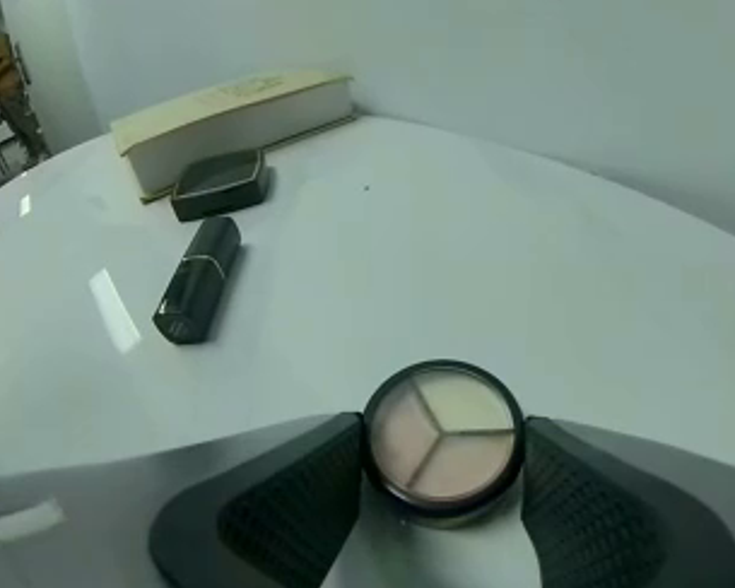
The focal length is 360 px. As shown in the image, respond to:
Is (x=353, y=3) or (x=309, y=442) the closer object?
(x=309, y=442)

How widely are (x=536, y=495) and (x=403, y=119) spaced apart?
336 millimetres

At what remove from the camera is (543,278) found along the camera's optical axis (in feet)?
0.532

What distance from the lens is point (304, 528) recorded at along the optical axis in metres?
0.080

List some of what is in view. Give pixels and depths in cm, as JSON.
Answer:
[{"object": "round compact", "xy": [442, 434], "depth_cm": 10.3}]

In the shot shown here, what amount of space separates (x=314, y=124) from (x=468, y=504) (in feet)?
1.125

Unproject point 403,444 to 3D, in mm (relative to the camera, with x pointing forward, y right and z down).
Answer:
(104, 9, 44)

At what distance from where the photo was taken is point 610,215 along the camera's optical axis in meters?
0.186

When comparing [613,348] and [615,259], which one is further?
[615,259]

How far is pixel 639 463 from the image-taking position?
0.058 m

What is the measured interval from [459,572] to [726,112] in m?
0.268

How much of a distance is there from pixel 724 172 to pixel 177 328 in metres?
0.322

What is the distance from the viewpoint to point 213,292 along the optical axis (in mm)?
177

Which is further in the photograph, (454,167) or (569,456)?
(454,167)

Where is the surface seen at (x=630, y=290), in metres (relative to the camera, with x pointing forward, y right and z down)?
(0.146, 0.124, 0.001)

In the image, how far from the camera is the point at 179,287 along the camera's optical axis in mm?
168

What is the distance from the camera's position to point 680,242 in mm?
159

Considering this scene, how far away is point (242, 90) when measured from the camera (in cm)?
33.1
